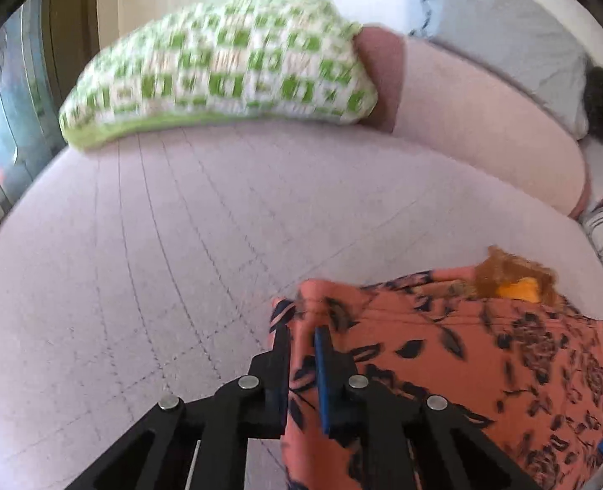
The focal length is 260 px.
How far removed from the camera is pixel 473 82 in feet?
1.084

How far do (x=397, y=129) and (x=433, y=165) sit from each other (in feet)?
0.392

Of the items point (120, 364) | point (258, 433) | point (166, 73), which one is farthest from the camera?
point (166, 73)

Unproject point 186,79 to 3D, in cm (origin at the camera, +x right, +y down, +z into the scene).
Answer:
(-14.3, -21.2, 25.3)

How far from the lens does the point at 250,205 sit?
233mm

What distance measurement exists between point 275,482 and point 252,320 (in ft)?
0.336

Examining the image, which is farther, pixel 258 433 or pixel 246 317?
pixel 246 317

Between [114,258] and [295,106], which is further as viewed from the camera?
[295,106]

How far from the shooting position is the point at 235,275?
0.181 meters

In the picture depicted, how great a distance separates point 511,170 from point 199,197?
59.5cm

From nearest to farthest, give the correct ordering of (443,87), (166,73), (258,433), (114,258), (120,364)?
(258,433), (120,364), (114,258), (166,73), (443,87)

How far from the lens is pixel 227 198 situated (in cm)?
23.4

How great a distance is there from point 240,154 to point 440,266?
24.9 cm

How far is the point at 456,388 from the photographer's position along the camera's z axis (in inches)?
4.66

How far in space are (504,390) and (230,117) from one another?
1.342 feet

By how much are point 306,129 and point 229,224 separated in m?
0.220

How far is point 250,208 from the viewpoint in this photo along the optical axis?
230 millimetres

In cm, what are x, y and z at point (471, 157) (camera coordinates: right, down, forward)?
(34.3, -18.6, 42.2)

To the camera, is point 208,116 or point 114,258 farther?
point 208,116

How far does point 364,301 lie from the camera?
154 mm

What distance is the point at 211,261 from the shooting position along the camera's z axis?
0.186m

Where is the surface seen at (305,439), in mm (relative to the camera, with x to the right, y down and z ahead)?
(2, 90, 95)

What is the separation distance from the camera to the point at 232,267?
185 mm
